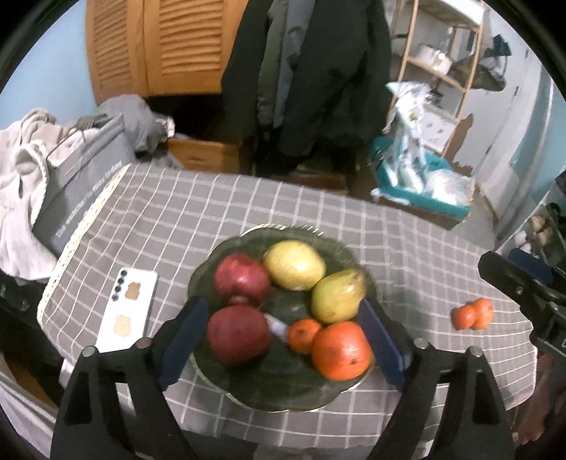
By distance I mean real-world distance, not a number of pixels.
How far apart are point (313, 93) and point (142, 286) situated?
528 millimetres

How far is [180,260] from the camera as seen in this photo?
315 mm

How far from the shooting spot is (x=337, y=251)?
0.970 feet

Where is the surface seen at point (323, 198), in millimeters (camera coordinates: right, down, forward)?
(76, -74, 388)

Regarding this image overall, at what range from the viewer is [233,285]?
0.24 m

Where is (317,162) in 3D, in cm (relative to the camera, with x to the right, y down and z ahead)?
(15.6, -33.3, 89.7)

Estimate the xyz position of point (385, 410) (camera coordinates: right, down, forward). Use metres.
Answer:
(0.128, 0.213, 0.182)

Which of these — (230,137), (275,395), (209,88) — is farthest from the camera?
(230,137)

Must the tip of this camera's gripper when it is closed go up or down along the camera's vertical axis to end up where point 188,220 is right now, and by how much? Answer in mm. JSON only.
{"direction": "up", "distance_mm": 67}

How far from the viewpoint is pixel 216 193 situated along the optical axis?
380mm

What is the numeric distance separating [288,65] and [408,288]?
0.55m

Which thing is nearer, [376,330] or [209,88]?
[376,330]

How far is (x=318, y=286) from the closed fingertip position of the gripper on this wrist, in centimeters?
13.0

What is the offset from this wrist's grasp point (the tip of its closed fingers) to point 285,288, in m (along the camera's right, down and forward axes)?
(0.005, 0.029, 0.145)

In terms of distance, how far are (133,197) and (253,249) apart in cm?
28.4

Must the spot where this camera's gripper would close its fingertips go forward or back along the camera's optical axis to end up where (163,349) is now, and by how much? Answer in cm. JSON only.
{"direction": "back", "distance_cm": 6.5}

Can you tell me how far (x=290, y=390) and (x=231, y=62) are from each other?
710 millimetres

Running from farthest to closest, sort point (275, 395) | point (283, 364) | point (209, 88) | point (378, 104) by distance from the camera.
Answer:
point (209, 88), point (378, 104), point (283, 364), point (275, 395)

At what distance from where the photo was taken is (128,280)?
267 mm

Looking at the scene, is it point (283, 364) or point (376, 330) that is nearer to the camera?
point (376, 330)

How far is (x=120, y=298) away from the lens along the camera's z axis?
0.799 ft

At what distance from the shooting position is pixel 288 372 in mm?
233

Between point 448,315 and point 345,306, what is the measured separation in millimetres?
248

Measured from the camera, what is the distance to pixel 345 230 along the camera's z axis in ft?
1.19

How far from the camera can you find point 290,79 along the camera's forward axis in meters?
0.43

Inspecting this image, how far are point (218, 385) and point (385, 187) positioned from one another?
1.852ft

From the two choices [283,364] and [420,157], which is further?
[420,157]
